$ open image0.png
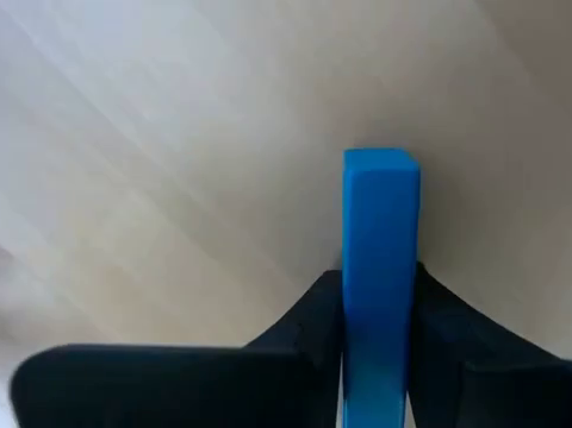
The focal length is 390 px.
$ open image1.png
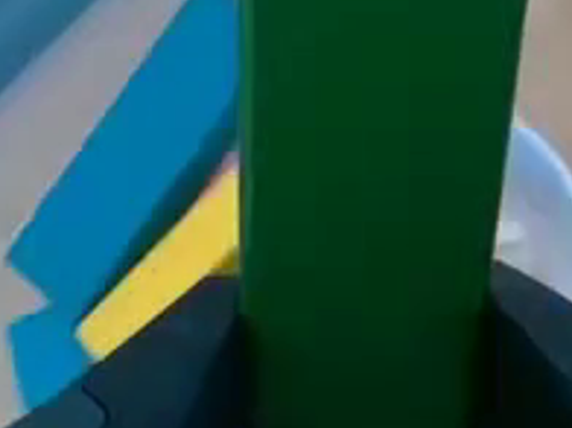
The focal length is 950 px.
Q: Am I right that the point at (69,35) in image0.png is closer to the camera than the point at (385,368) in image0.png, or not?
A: Nope
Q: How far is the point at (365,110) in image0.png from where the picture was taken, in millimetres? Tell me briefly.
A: It's roughly 97 millimetres from the lens.
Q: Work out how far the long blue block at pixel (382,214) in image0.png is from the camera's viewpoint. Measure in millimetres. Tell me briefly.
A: 68 millimetres from the camera.
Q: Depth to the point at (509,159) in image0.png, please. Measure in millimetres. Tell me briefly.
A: Estimated at 94 millimetres.
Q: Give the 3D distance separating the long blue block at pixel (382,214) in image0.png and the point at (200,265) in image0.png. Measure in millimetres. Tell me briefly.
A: Roughly 66 millimetres.
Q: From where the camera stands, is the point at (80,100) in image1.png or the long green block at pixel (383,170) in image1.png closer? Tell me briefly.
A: The long green block at pixel (383,170) in image1.png, I think.
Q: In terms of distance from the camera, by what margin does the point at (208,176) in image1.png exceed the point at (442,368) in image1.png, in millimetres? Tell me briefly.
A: Roughly 144 millimetres farther from the camera.
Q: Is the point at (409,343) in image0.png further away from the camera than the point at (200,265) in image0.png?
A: Nope
